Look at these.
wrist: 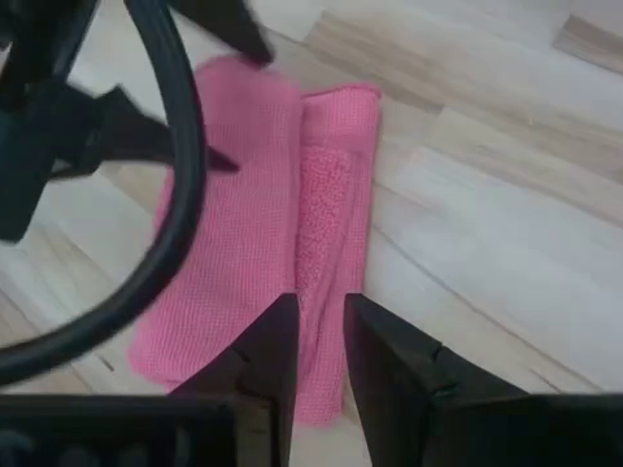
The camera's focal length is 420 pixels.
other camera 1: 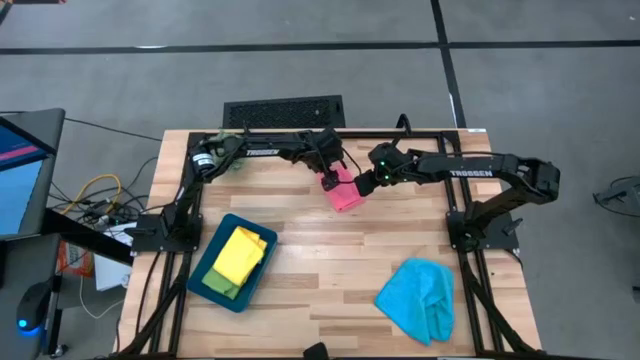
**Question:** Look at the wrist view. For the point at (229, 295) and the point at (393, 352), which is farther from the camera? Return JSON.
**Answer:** {"estimate": "point at (229, 295)"}

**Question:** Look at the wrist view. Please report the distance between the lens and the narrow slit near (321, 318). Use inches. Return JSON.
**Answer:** {"estimate_in": 7.7}

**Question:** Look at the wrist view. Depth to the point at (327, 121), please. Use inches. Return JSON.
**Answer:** {"estimate_in": 8.3}

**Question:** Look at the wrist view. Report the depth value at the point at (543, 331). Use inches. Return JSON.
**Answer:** {"estimate_in": 7.2}

